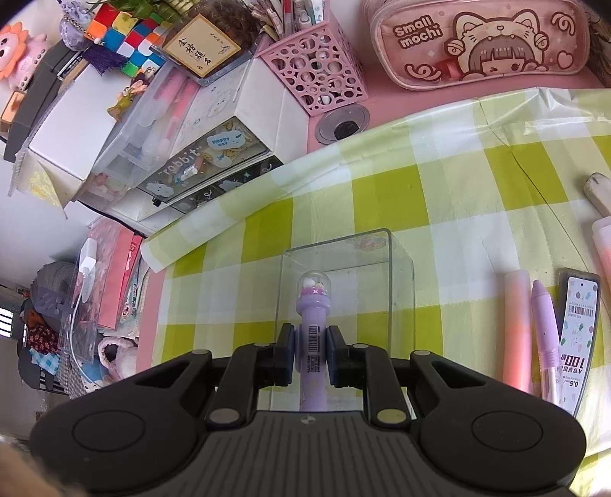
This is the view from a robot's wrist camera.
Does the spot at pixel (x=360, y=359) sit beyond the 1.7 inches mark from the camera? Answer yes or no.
yes
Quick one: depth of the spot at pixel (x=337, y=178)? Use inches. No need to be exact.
9 inches
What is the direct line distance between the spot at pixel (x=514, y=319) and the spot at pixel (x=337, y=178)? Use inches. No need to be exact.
7 inches
